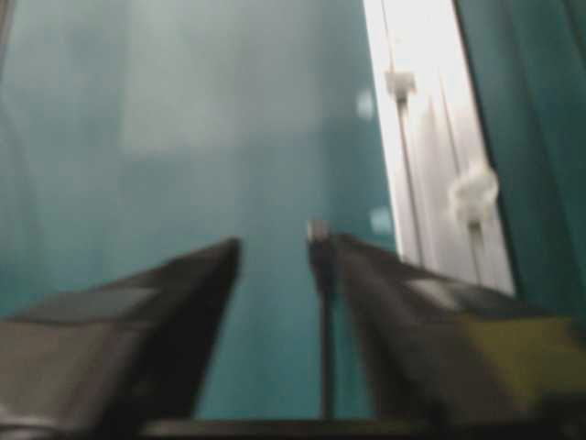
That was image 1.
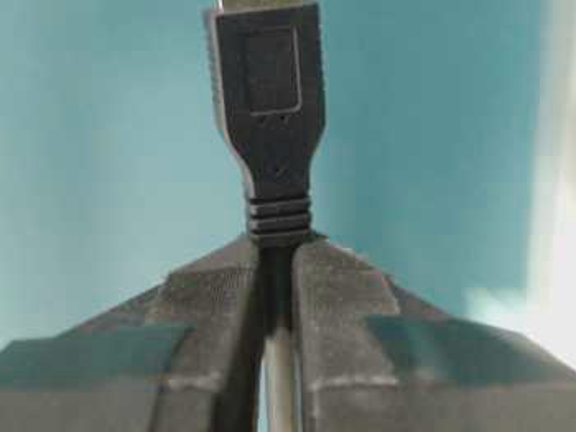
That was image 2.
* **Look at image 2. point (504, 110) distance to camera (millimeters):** 209
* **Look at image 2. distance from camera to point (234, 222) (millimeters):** 219
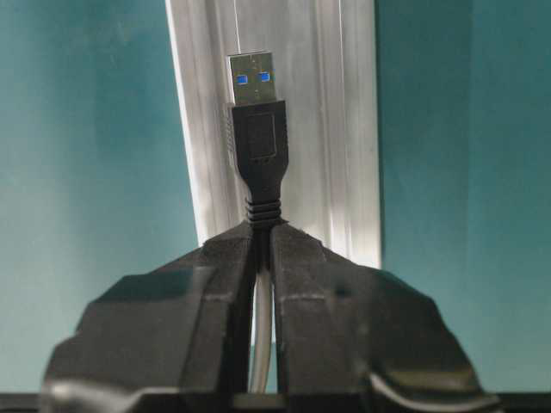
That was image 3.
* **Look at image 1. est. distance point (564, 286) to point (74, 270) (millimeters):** 328
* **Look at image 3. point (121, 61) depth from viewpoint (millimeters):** 180
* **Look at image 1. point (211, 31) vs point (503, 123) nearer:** point (503, 123)
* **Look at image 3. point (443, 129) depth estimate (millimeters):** 200
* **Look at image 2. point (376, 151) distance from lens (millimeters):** 214
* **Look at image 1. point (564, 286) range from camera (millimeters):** 352
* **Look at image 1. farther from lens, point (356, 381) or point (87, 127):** point (87, 127)
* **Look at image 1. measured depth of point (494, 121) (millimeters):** 401
